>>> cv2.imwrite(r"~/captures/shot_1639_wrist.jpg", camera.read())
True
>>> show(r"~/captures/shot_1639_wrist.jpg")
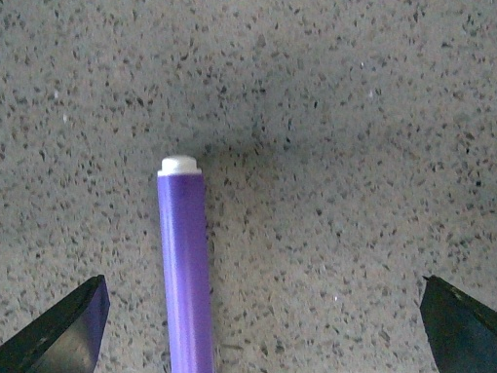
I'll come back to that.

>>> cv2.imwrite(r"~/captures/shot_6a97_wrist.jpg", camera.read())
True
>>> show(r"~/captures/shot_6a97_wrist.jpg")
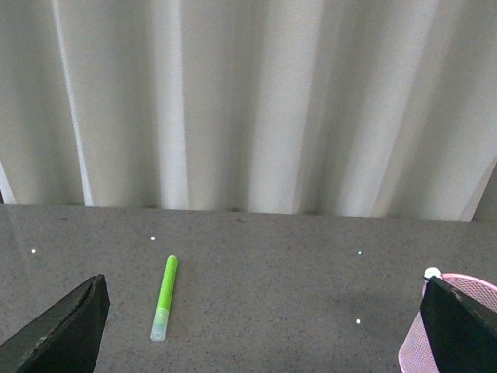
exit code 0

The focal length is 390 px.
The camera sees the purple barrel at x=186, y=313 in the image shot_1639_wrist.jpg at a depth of 13.0 cm.
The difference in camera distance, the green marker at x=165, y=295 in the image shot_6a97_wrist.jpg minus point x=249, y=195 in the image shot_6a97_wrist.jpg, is -21.8 cm.
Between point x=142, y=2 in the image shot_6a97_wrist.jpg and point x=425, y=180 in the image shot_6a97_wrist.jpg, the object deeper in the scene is point x=425, y=180 in the image shot_6a97_wrist.jpg.
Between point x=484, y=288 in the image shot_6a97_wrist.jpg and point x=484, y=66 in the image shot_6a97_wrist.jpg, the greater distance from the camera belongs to point x=484, y=66 in the image shot_6a97_wrist.jpg.
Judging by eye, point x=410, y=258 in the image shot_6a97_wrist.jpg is 58.5 cm from the camera.
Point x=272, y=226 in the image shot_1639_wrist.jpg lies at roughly 14.3 cm from the camera.
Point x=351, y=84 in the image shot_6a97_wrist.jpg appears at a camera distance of 60.3 cm.
